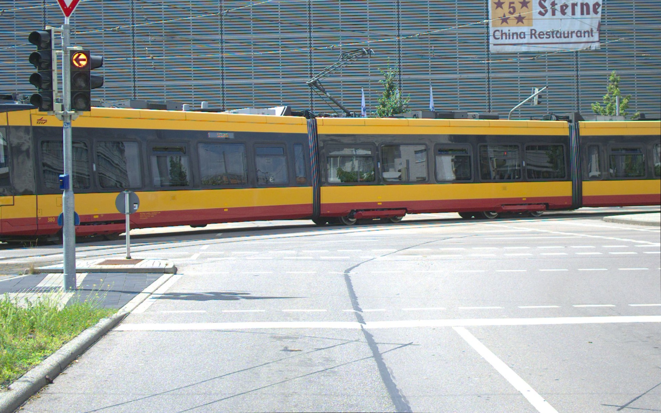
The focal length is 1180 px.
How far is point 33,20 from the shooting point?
71.8 m

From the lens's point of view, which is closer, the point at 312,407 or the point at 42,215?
the point at 312,407

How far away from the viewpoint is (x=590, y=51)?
233 ft

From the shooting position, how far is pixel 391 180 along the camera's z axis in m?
36.9

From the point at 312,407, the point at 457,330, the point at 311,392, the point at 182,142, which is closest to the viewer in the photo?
the point at 312,407

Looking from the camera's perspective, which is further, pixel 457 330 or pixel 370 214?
pixel 370 214

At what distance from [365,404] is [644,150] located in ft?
120

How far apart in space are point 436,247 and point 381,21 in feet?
158

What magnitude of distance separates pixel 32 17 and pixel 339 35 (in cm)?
1868

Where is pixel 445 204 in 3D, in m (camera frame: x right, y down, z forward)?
(3.79, 0.06, 38.09)

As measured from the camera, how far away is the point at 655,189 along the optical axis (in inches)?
1656

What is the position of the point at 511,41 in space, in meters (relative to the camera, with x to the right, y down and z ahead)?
(11.03, -9.60, 71.04)

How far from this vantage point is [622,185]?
41703mm

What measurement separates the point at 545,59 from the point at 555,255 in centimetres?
5030

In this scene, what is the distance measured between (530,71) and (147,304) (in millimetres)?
59253

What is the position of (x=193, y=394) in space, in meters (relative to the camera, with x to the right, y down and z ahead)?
(-0.97, 1.38, 8.50)

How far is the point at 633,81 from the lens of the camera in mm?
71296

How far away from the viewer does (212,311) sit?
13.7 metres

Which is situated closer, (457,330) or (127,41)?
(457,330)

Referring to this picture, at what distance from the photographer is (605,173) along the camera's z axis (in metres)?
41.5

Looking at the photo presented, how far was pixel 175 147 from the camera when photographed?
112 feet

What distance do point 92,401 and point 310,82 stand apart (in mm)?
63819

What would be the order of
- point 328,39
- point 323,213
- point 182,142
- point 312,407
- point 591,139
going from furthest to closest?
point 328,39
point 591,139
point 323,213
point 182,142
point 312,407
